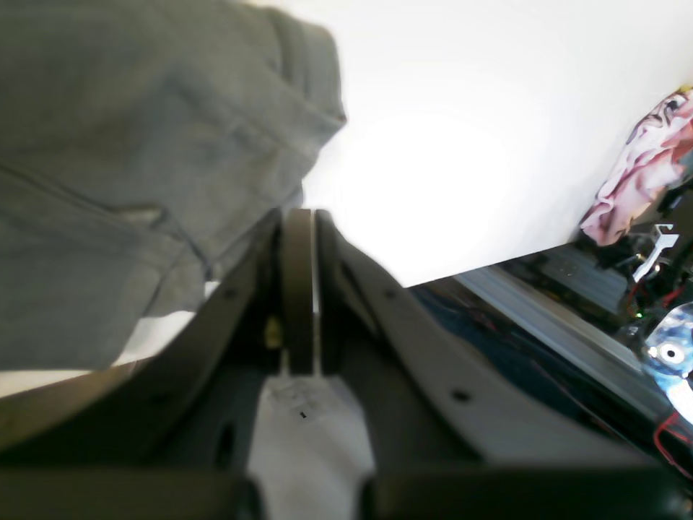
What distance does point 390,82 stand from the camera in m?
0.260

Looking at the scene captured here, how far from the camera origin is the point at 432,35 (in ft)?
0.867

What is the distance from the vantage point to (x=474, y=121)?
0.366 metres

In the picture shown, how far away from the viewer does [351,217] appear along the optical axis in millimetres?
314

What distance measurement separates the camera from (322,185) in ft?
0.869

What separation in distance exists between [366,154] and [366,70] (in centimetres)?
6.0

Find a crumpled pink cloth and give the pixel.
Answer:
(649, 166)

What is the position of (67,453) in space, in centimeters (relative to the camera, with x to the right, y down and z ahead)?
(-3.4, 2.4, 4.5)

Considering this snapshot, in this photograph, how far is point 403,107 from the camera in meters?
0.284

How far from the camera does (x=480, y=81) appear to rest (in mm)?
338

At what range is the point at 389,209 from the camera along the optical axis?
0.348m

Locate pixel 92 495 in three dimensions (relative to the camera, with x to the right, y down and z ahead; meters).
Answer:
(-0.023, 0.022, 0.034)
